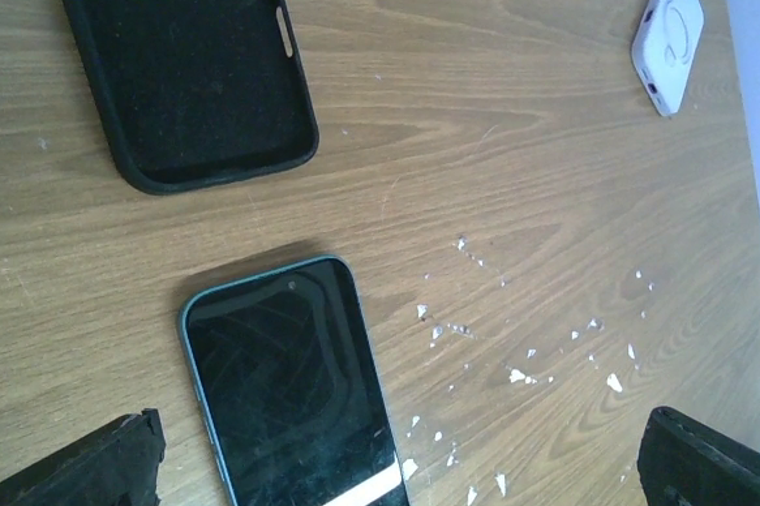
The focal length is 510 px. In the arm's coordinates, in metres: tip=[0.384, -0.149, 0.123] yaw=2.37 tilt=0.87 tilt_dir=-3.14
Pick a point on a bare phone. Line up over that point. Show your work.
Bare phone: at (275, 342)
Where the gripper would land: (204, 389)
Error right in the picture ≈ 0.026 m
Error up in the picture ≈ 0.015 m
Picture right, in the arm's axes = (cos(yaw), sin(yaw)) = (cos(2.37), sin(2.37)) = (-0.717, 0.697)
Picture up, in the arm's axes = (-sin(yaw), cos(yaw)) = (-0.697, -0.717)
Move = error right * picture right + error up * picture up = 0.026 * (-0.717, 0.697) + 0.015 * (-0.697, -0.717) = (-0.029, 0.007) m
New position = tip + move = (0.384, -0.149) + (-0.029, 0.007) = (0.355, -0.142) m
Length of the move = sqrt((-0.029)^2 + 0.007^2) = 0.030 m
Lined up already (within 0.02 m)? 0.030 >= 0.02, so no
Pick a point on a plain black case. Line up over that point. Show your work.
Plain black case: at (201, 94)
Where the gripper would land: (204, 389)
Error right in the picture ≈ -0.005 m
Error up in the picture ≈ 0.104 m
Picture right, in the arm's axes = (cos(yaw), sin(yaw)) = (cos(2.37), sin(2.37)) = (-0.717, 0.697)
Picture up, in the arm's axes = (-sin(yaw), cos(yaw)) = (-0.697, -0.717)
Move = error right * picture right + error up * picture up = -0.005 * (-0.717, 0.697) + 0.104 * (-0.697, -0.717) = (-0.069, -0.078) m
New position = tip + move = (0.384, -0.149) + (-0.069, -0.078) = (0.315, -0.227) m
Length of the move = sqrt((-0.069)^2 + (-0.078)^2) = 0.104 m
Lined up already (within 0.02 m)? 0.104 >= 0.02, so no
